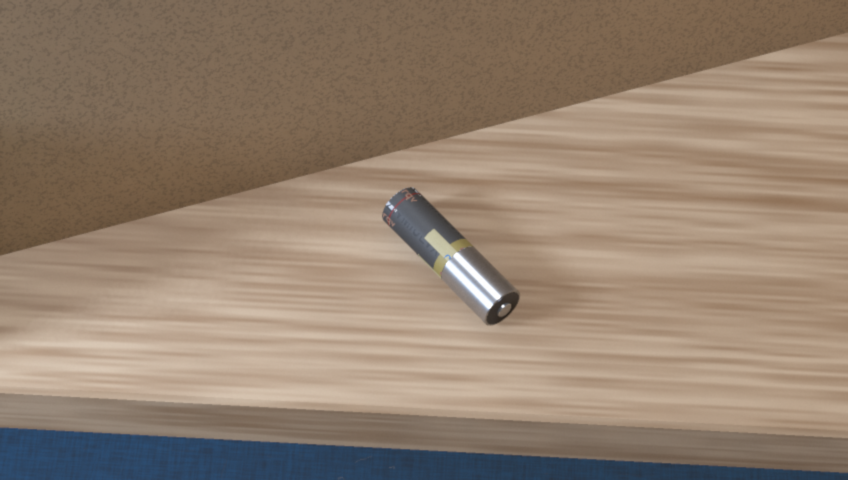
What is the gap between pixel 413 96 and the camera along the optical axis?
34.80 inches

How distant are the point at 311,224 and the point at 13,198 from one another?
0.120m

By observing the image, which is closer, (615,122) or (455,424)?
(455,424)

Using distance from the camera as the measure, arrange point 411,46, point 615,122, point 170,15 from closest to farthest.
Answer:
point 170,15
point 411,46
point 615,122

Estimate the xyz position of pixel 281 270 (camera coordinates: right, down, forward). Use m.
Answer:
(-0.057, 0.012, 0.873)

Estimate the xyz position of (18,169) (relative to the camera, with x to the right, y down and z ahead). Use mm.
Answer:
(-156, -27, 839)

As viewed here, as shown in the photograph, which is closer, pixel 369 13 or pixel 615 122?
pixel 369 13

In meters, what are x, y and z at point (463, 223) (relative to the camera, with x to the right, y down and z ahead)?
(0.016, -0.007, 0.888)

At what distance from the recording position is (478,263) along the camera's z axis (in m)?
0.854

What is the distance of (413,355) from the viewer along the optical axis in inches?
33.48

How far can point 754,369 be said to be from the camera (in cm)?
84.8

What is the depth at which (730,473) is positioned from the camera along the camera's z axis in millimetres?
1654

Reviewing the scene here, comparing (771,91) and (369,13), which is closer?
(369,13)

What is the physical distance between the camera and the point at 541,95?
0.912 m

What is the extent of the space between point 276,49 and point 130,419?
0.155m

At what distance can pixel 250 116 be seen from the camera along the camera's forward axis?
2.820 ft

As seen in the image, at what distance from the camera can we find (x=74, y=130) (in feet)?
2.728

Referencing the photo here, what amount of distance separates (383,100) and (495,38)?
5.2cm

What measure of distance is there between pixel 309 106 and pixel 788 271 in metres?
0.202

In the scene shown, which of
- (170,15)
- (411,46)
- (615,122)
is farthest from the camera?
(615,122)

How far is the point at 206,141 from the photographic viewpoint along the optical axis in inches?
33.97

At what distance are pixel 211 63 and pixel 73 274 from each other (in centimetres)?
10.9

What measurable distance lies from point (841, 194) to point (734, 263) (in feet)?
0.192
